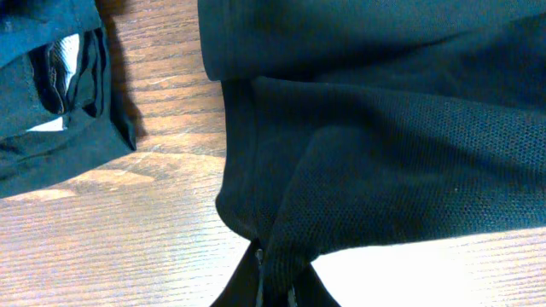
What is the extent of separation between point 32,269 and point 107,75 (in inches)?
6.16

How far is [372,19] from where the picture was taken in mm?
175

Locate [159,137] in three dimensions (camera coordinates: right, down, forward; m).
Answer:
(-0.083, -0.012, 0.198)

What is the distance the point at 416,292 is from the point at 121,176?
0.740 ft

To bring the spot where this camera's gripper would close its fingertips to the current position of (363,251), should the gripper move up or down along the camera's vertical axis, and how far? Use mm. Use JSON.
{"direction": "down", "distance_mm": 35}

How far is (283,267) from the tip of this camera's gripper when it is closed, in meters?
0.02

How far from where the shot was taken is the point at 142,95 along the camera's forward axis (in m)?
0.20

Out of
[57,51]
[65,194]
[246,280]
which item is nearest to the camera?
[246,280]

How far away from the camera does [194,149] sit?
19.7 centimetres

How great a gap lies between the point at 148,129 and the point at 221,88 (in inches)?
2.37

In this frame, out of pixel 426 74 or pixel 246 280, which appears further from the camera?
pixel 426 74

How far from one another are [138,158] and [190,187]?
0.04 meters

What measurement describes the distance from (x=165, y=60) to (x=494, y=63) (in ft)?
0.73

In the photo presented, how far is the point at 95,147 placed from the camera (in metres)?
0.18

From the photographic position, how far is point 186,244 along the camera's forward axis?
0.652 feet

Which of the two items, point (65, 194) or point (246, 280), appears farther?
point (65, 194)

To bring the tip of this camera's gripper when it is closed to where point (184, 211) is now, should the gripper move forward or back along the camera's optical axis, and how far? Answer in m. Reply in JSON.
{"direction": "forward", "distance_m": 0.103}

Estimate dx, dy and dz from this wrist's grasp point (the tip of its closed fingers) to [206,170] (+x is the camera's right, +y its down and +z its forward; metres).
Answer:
(-0.048, -0.022, 0.102)

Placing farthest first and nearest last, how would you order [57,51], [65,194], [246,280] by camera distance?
[65,194], [57,51], [246,280]

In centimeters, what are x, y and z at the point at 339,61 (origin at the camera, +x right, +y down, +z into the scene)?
(4.2, -6.1, 18.4)

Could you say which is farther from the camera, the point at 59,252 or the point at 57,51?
the point at 59,252

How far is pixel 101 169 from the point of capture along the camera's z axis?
0.20 m

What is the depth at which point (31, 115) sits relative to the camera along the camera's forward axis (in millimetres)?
152

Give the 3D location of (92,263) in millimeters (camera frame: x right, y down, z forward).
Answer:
(-135, 80, 202)

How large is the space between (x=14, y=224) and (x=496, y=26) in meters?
0.36

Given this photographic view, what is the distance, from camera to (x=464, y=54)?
0.584ft

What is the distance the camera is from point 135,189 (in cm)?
20.0
